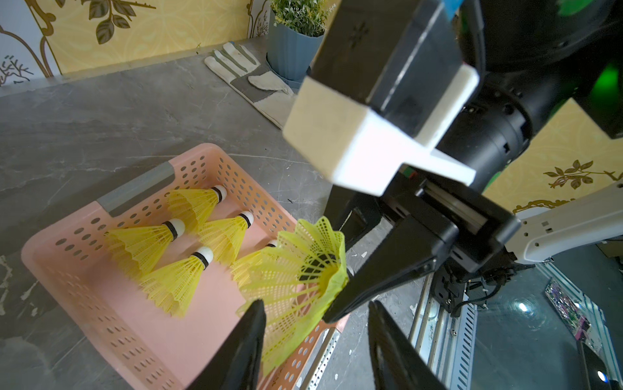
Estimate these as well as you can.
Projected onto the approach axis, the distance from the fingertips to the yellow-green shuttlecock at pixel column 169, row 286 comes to 106 mm.
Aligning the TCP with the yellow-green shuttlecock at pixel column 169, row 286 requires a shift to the left.
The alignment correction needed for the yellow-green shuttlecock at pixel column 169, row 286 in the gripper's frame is 158 mm to the left and 110 mm down.
